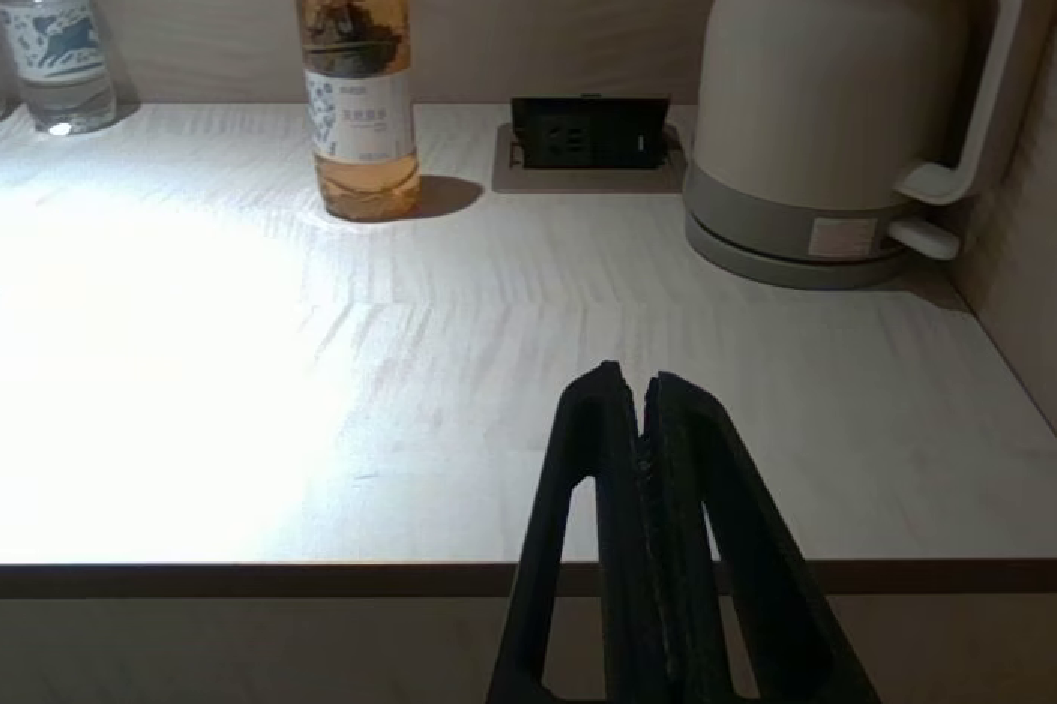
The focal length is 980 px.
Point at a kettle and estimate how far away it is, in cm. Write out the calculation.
Position in the image: (837, 26)
Endpoints: (703, 64), (1018, 122)
Span in pixels = sqrt((1018 - 703)^2 + (122 - 64)^2) = 320 px
True span: about 16.8 cm
Distance from the camera = focal length * true span / span in pixels = 980 * 16.8 / 320 = 51.5 cm
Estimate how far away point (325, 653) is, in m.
0.40
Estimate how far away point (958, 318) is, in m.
0.53
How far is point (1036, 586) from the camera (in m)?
0.41
